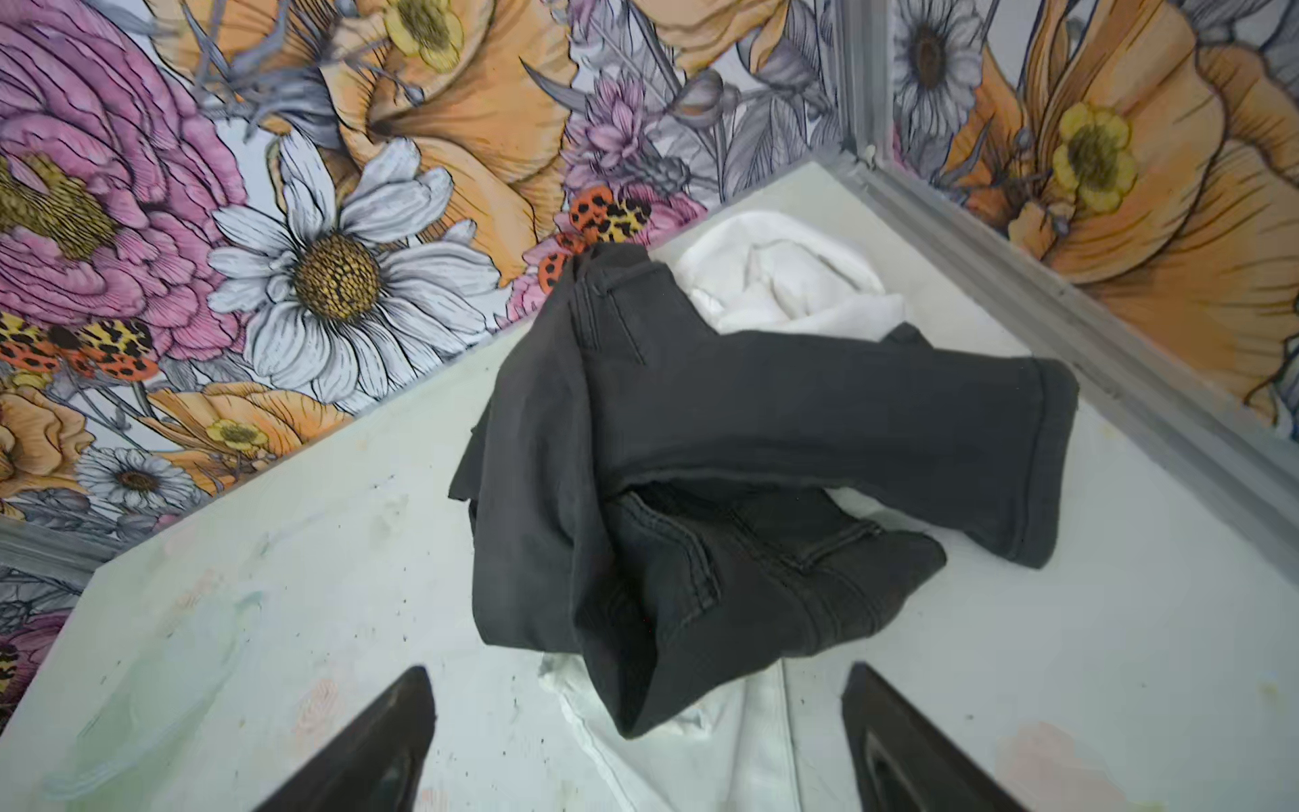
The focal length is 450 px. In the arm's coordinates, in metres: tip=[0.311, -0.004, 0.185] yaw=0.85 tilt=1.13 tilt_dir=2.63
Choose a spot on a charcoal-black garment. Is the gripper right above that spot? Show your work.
Charcoal-black garment: at (772, 423)
Spot straight below the gripper: (779, 740)
Gap right in the picture ≈ 0.032 m
Gap up in the picture ≈ 0.126 m
Picture right, in the arm's axes = (cos(yaw), sin(yaw)) = (cos(0.85), sin(0.85)) = (0.660, 0.751)
Picture up, in the arm's axes = (-sin(yaw), cos(yaw)) = (-0.751, 0.660)
Move = gap right × picture right + gap up × picture up = 0.032 × (0.660, 0.751) + 0.126 × (-0.751, 0.660) = (-0.074, 0.107) m
New position = tip + move = (0.311, -0.004) + (-0.074, 0.107) = (0.237, 0.103) m
Distance to move = √((-0.074)² + 0.107²) = 0.130 m
Lined up (within 0.02 m)? 0.130 ≥ 0.02, so no
